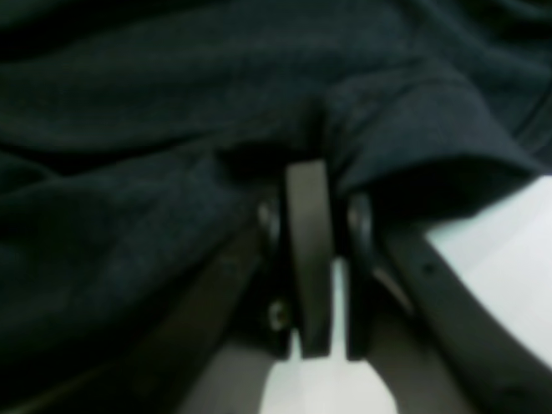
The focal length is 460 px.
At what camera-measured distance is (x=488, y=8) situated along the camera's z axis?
151mm

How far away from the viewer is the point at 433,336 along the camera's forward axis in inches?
2.49

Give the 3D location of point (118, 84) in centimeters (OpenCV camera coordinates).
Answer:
(-5.2, -4.1, 16.4)

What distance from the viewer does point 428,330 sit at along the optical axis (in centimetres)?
6.4

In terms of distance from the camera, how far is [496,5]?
0.488 ft

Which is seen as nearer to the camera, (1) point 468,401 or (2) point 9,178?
(1) point 468,401

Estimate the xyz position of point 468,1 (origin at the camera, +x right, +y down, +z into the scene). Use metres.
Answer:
(0.066, -0.070, 0.154)

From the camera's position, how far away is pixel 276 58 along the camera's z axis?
15.4cm

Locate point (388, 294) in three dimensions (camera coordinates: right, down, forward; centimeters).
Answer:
(2.0, 1.6, 7.9)

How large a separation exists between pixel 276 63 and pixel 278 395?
107 mm

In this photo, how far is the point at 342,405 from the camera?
0.14 metres

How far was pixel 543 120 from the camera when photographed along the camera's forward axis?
141 millimetres

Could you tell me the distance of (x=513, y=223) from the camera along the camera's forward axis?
14.5cm

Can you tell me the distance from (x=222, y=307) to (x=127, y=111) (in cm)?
10.7

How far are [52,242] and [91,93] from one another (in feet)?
0.17

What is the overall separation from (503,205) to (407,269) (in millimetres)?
86

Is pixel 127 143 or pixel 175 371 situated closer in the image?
pixel 175 371

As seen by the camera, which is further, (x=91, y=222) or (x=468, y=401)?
(x=91, y=222)

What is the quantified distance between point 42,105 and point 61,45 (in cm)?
2.5

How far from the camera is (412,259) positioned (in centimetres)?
8.2

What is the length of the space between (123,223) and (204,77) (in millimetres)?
55
